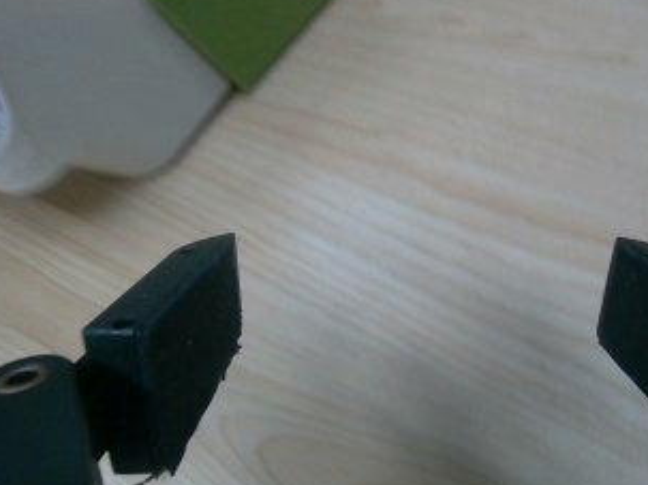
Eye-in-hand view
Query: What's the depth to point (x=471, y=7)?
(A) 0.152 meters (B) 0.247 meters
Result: B
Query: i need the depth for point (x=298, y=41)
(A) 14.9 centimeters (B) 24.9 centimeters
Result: B
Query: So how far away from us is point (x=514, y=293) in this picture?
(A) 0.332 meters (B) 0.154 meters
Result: B
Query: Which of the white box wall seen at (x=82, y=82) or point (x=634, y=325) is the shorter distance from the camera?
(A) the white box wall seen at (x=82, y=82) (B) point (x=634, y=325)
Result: B
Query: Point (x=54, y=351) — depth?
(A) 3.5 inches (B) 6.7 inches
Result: B
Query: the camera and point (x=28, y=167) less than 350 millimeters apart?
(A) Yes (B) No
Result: A
